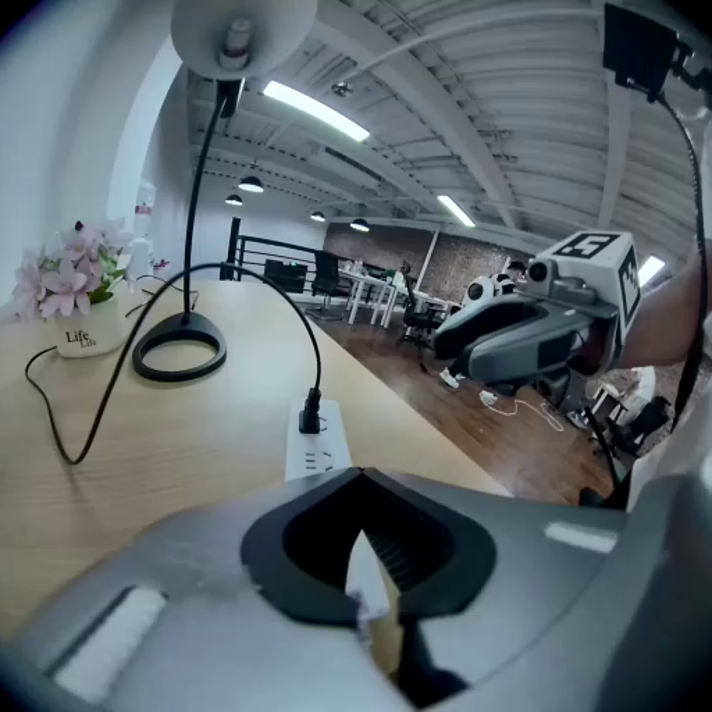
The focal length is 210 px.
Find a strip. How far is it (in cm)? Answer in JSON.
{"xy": [317, 449], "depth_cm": 17.9}
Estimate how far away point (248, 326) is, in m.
0.423
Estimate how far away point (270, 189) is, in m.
4.027
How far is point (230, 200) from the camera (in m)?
3.556
